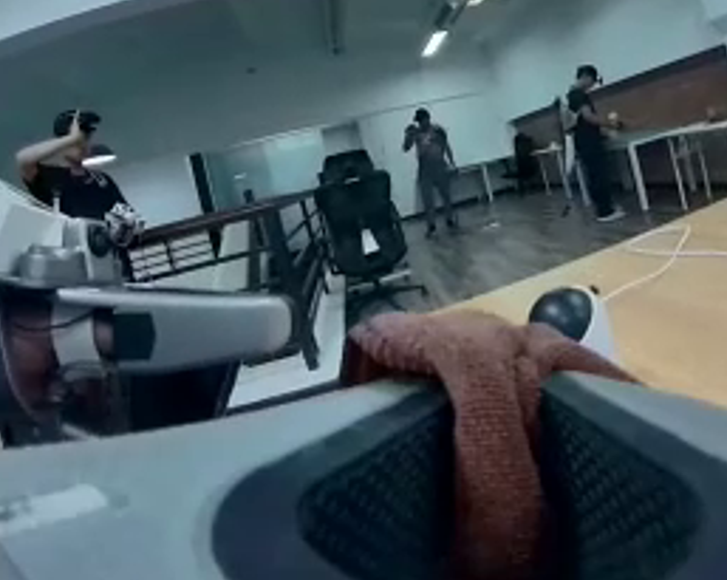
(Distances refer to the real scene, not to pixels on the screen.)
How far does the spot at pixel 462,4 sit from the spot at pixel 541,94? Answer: 1580 mm
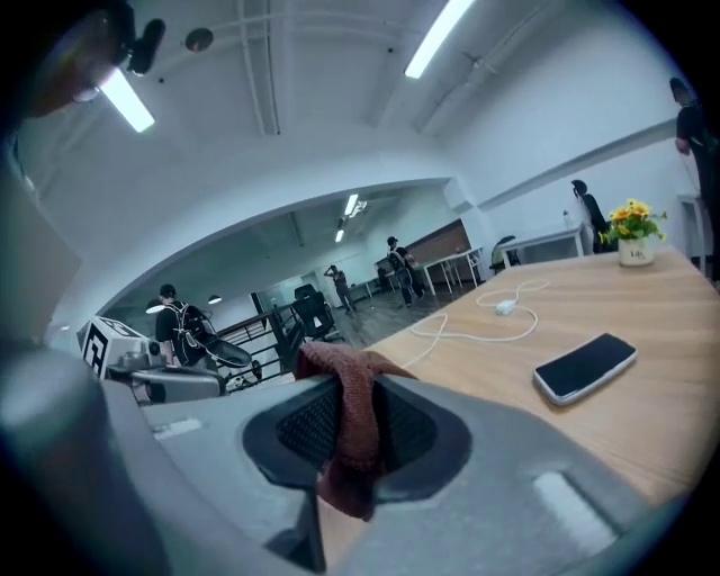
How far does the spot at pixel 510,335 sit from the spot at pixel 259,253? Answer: 5808 mm
